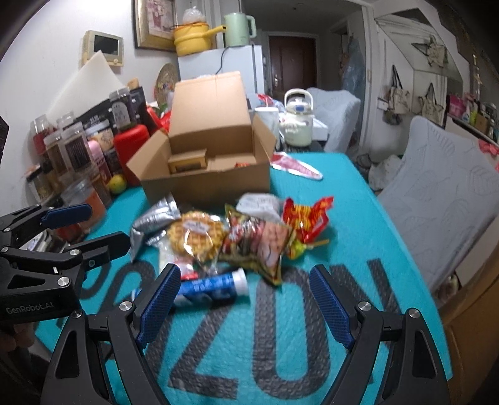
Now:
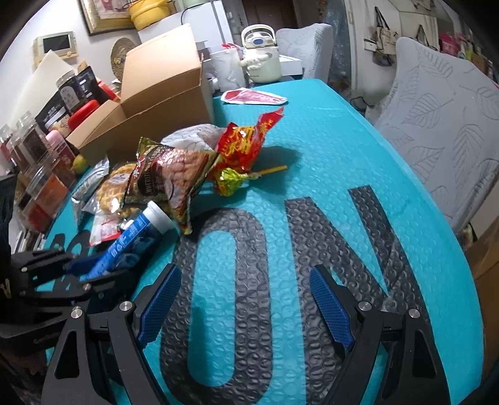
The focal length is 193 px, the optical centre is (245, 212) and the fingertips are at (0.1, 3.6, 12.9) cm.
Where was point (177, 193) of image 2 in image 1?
[272, 256]
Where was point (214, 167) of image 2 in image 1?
[293, 239]
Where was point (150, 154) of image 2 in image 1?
[244, 223]
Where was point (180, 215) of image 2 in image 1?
[273, 271]
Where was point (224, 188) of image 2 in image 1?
[294, 253]
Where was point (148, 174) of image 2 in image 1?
[246, 239]
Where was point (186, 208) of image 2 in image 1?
[278, 266]
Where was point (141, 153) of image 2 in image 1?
[232, 218]
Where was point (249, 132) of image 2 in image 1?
[307, 212]
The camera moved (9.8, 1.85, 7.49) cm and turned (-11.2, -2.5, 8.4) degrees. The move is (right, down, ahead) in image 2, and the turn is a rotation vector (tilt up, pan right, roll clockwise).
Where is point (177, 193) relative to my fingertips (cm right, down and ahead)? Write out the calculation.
Same point in image 1: (272, 256)
Lens distortion: small
Without the rotation = (272, 256) rotated by (11.2, 2.5, -8.4) degrees = (283, 213)
Disparity in x = 283 − 177 = 106 px
Pixels from centre = 283 − 245 = 38 px
Depth = (focal length × move right − pixels from centre × move ahead) ÷ disparity = (193 × 9.8 − 38 × 7.49) ÷ 106 = (1891.4 − 284.62) ÷ 106 = 1606.78 ÷ 106 = 15.2 cm
Right of the camera ≈ -5.6 cm
Down from the camera ≈ -1.6 cm
Offset = (right, down, depth) − fingertips = (-5.6, -1.6, 15.2) − (0.1, 3.6, 12.9) = (-5.7, -5.2, 2.3) cm
If I closed now, would that point be between the fingertips? no
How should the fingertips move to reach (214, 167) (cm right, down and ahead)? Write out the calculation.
Same point in image 1: (293, 239)
Lens distortion: small
Without the rotation = (293, 239) rotated by (11.2, 2.5, -8.4) degrees = (302, 193)
Disparity in x = 302 − 214 = 88 px
Pixels from centre = 302 − 245 = 57 px
Depth = (focal length × move right − pixels from centre × move ahead) ÷ disparity = (193 × 9.8 − 57 × 7.49) ÷ 88 = (1891.4 − 426.93) ÷ 88 = 1464.47 ÷ 88 = 16.6 cm
Right of the camera ≈ -2.8 cm
Down from the camera ≈ -4.0 cm
Offset = (right, down, depth) − fingertips = (-2.8, -4.0, 16.6) − (0.1, 3.6, 12.9) = (-2.9, -7.6, 3.7) cm
If I closed now, would that point be between the fingertips? no
